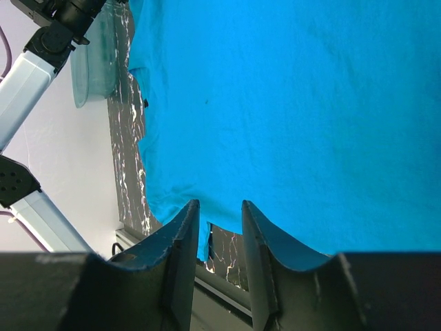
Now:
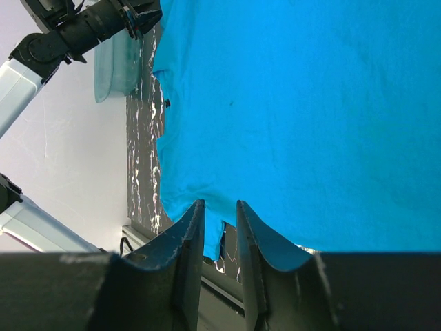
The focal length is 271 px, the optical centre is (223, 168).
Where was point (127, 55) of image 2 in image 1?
[103, 56]
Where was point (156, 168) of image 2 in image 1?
[142, 171]
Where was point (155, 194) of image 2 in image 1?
[143, 196]
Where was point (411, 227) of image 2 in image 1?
[387, 220]
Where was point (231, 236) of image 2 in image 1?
[218, 236]
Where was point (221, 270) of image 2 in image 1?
[211, 270]
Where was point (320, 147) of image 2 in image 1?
[294, 143]
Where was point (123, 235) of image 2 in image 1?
[117, 239]
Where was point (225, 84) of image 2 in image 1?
[199, 82]
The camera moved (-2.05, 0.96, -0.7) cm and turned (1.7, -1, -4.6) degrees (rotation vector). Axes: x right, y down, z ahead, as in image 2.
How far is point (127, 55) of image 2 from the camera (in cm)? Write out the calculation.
Same point in image 1: (103, 56)
Lens distortion: small
Corrected for the turn = (103, 56) rotated by (-1.7, 1, 4.6) degrees = (119, 57)
Parallax in x = 119 − 127 = -8 px, too small to triangulate
Estimated depth ≈ 73.5 cm
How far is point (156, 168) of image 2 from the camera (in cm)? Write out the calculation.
Same point in image 1: (142, 171)
Lens distortion: small
Corrected for the turn = (142, 171) rotated by (-1.7, 1, 4.6) degrees = (147, 173)
Parallax in x = 147 − 156 = -9 px, too small to triangulate
Estimated depth ≈ 62.1 cm
